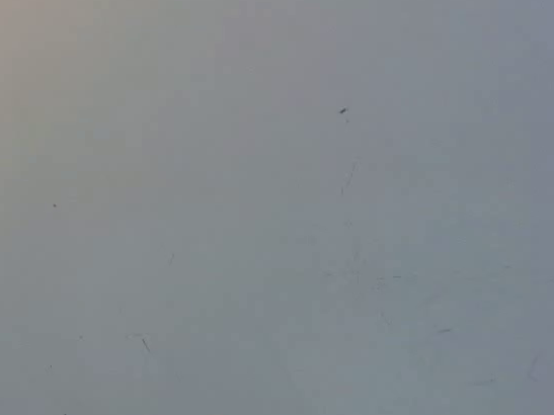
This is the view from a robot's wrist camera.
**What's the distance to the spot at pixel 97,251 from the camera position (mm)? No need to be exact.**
700

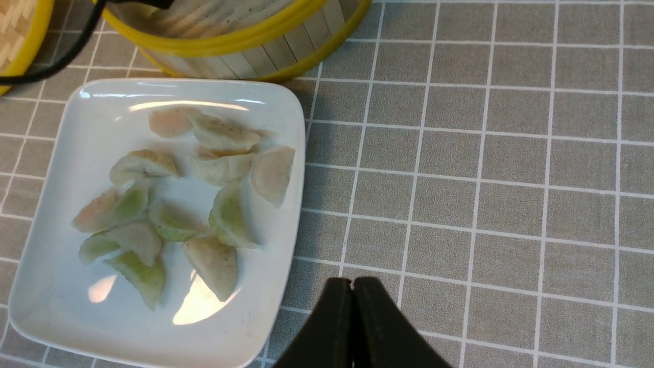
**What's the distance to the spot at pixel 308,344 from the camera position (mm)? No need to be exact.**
83

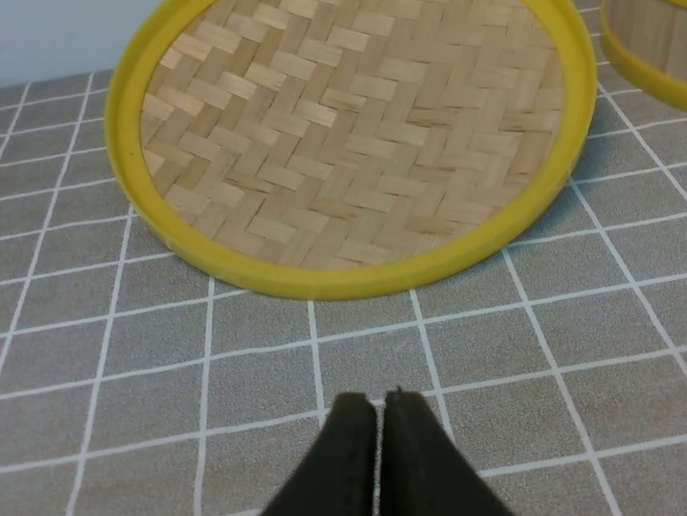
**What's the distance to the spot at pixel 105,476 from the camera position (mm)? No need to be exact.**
282

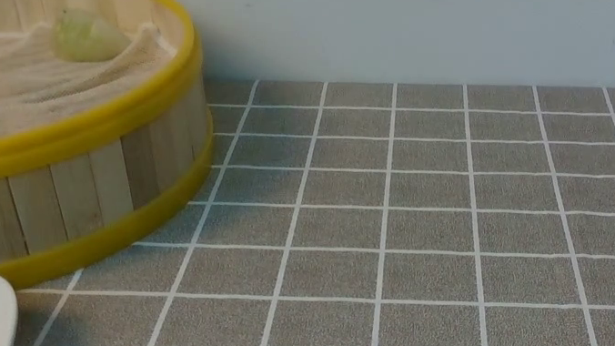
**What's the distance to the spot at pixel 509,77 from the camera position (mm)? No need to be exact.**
582

